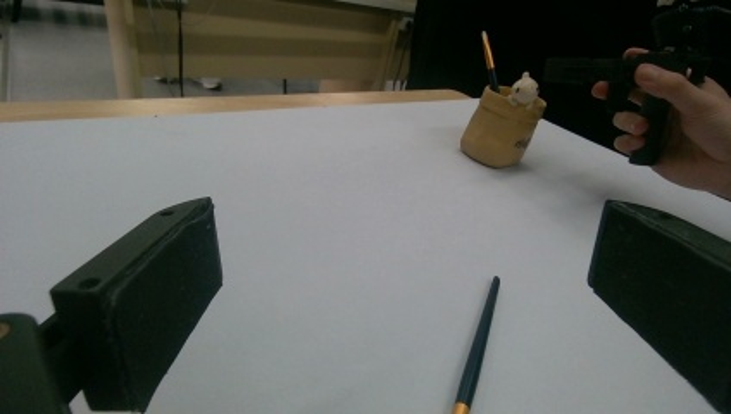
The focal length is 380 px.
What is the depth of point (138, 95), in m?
1.437
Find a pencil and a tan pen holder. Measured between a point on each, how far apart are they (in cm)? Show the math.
Pencil: pixel (471, 375), depth ≈ 19.0 cm
Tan pen holder: pixel (504, 123), depth ≈ 41.1 cm
Difference in the image plane ≈ 20.3 cm
Depth difference = 41.1 - 19.0 = 22.1 cm
Straight-line distance = √(difference in the image plane² + depth difference²) = √(20.3² + 22.1²) = 30.0 cm
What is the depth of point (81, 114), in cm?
37.6
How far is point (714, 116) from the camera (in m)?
0.329
